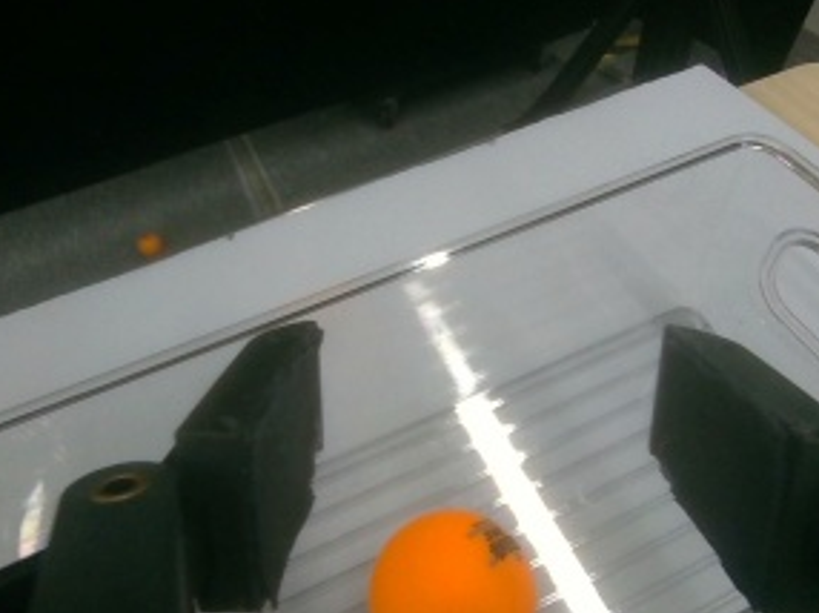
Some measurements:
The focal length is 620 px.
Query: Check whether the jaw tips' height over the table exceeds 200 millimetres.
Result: Nope
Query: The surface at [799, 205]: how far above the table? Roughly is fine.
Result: 63 millimetres
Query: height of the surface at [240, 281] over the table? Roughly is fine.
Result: 0 millimetres
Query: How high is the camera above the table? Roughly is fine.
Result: 184 millimetres
